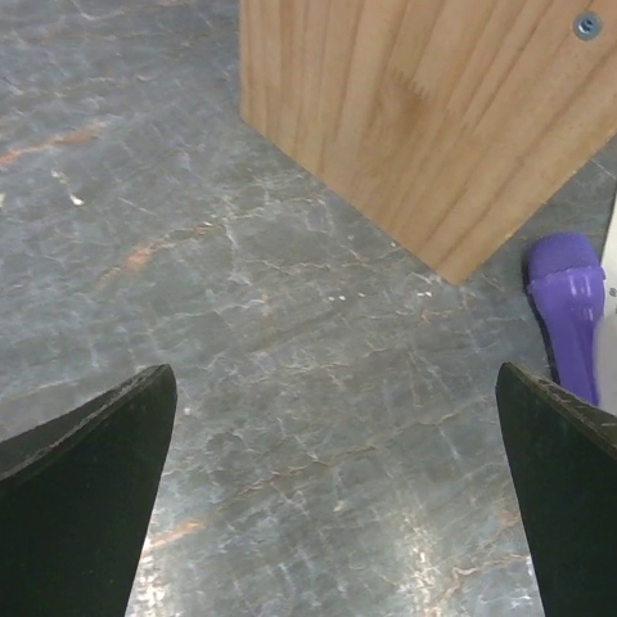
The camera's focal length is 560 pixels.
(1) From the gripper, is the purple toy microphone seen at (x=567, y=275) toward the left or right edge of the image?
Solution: right
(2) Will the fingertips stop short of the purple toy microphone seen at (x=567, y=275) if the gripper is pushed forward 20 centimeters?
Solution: no
